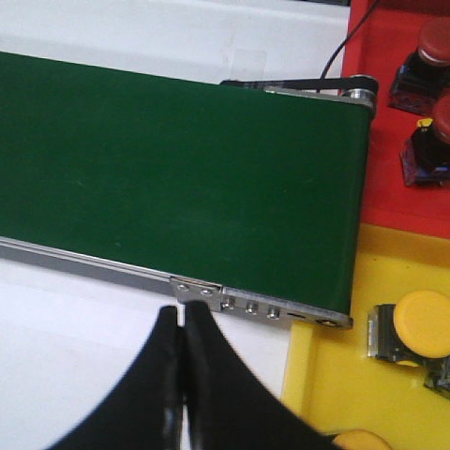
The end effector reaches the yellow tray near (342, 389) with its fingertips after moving eleven centimetres right, fifteen centimetres down and sixteen centimetres forward.
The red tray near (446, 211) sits thirty-two centimetres from the gripper's fingertips.
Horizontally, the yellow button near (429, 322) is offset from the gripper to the right.
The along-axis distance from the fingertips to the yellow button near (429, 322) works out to twelve centimetres.
